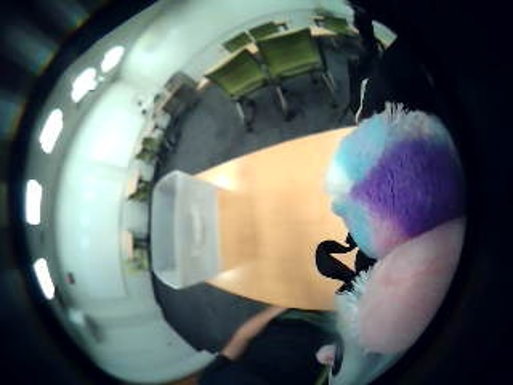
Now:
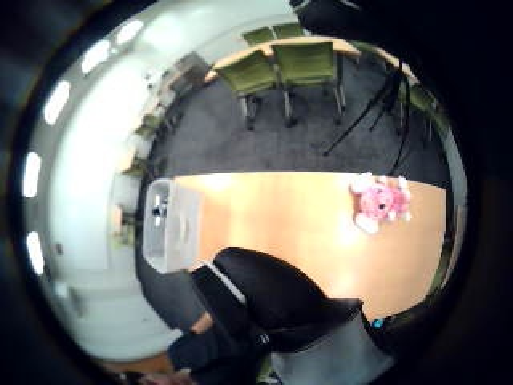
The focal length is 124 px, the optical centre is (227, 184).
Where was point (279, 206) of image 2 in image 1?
[309, 173]
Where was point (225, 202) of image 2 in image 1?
[244, 189]
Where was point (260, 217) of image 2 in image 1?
[291, 192]
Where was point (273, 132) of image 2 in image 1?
[274, 129]
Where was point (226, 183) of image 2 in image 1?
[242, 168]
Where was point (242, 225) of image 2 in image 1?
[272, 208]
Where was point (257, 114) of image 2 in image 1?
[254, 116]
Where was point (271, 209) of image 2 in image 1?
[301, 179]
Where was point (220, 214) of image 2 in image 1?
[241, 203]
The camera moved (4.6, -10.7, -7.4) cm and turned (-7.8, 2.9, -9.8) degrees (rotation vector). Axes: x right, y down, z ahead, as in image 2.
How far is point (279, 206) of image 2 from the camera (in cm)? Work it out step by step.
Match in image 1: (309, 173)
Lens distortion: too large to triangulate
Estimated depth ≈ 38.8 cm
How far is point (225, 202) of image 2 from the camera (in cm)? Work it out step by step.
Match in image 1: (244, 189)
Lens distortion: small
Corrected for the turn = (244, 189) rotated by (7.8, -2.9, 9.8) degrees = (238, 174)
Shift in y = 174 − 202 = -28 px
Pixels from centre = 174 − 184 = -10 px
Depth = (focal length × move down − pixels from centre × move ahead) ÷ shift = (124 × (-10.7) − (-10) × (-7.4)) ÷ (-28) = (-1326.8 − 74) ÷ (-28) = -1400.8 ÷ (-28) = 50.0 cm
